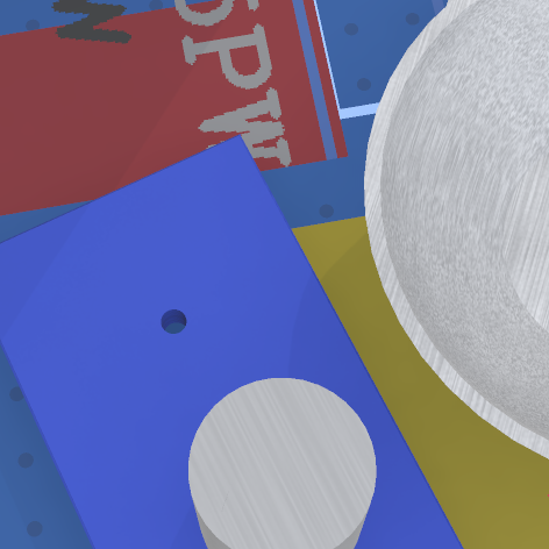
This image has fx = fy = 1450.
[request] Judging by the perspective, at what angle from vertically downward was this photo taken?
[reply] 20 deg
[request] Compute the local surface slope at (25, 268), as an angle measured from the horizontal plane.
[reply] 0 deg
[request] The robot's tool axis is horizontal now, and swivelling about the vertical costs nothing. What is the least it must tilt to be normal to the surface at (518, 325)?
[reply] 54 deg
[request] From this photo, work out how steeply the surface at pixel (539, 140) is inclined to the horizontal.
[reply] 36 deg
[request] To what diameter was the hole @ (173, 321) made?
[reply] 0.5 cm
